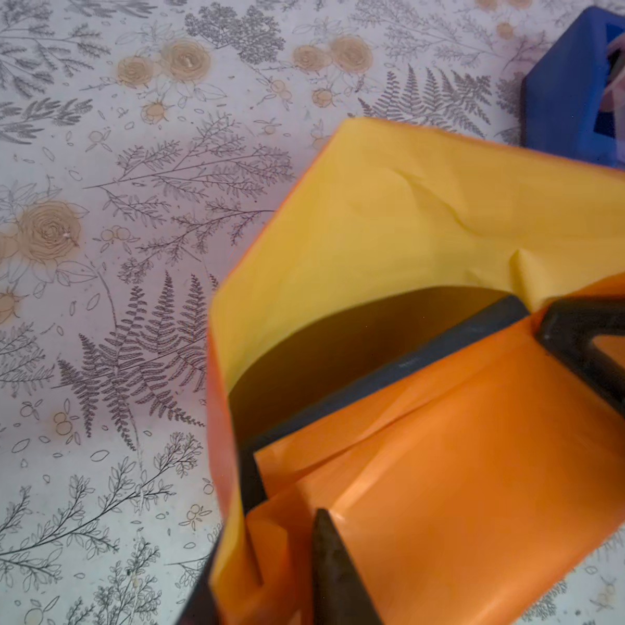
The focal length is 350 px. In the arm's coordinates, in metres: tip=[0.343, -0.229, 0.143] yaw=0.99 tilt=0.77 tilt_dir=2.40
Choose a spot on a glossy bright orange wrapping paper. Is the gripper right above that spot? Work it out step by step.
Glossy bright orange wrapping paper: pixel (480, 472)
Where the gripper would land: (283, 522)
Offset right in the image ~ 0.056 m
Offset up in the image ~ 0.011 m
Image right, in the arm's axes = (cos(yaw), sin(yaw)) = (cos(0.99), sin(0.99)) = (0.549, 0.836)
Image up, in the arm's axes = (-sin(yaw), cos(yaw)) = (-0.836, 0.549)
Move = offset right * image right + offset up * image up = 0.056 * (0.549, 0.836) + 0.011 * (-0.836, 0.549) = (0.022, 0.053) m
Goal = tip + move = (0.343, -0.229) + (0.022, 0.053) = (0.365, -0.176) m
Length of the move = sqrt(0.022**2 + 0.053**2) = 0.057 m
Lined up (within 0.02 m)? 0.057 >= 0.02, so no
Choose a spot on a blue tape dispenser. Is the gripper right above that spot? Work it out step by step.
Blue tape dispenser: pixel (591, 83)
Where the gripper would land: (283, 522)
Offset right in the image ~ 0.237 m
Offset up in the image ~ 0.248 m
Image right, in the arm's axes = (cos(yaw), sin(yaw)) = (cos(0.99), sin(0.99)) = (0.549, 0.836)
Image up, in the arm's axes = (-sin(yaw), cos(yaw)) = (-0.836, 0.549)
Move = offset right * image right + offset up * image up = 0.237 * (0.549, 0.836) + 0.248 * (-0.836, 0.549) = (-0.077, 0.334) m
Goal = tip + move = (0.343, -0.229) + (-0.077, 0.334) = (0.266, 0.105) m
Length of the move = sqrt((-0.077)**2 + 0.334**2) = 0.343 m
Lined up (within 0.02 m)? 0.343 >= 0.02, so no
